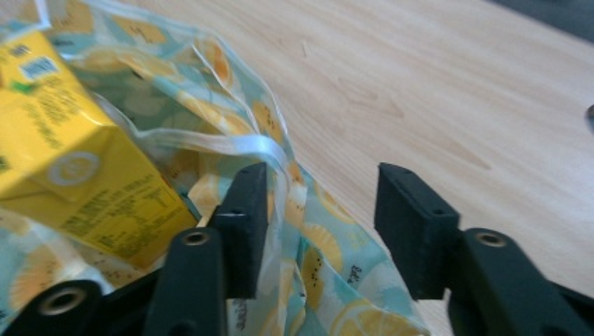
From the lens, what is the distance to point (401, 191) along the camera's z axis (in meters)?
0.083

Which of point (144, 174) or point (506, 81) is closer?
point (144, 174)

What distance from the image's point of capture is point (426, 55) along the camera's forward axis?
26.8 centimetres

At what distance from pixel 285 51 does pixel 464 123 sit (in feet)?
0.521

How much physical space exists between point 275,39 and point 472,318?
26.4 centimetres

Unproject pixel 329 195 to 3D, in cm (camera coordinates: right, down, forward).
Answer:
(2.2, 1.8, 20.1)

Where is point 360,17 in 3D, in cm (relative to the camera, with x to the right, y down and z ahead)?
(6.2, -14.4, 29.1)

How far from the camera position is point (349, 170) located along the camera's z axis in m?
0.211

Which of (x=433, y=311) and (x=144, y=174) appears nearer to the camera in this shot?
(x=144, y=174)

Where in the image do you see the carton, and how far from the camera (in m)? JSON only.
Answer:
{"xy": [69, 168], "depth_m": 0.097}

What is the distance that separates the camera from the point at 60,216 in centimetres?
10.7

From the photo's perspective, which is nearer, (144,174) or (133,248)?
(144,174)

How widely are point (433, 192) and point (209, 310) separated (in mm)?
62

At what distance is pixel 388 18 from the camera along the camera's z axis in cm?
29.1

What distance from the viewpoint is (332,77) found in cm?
25.3

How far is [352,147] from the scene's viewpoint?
0.220 m

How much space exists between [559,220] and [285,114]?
0.648ft

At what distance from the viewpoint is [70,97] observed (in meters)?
0.100
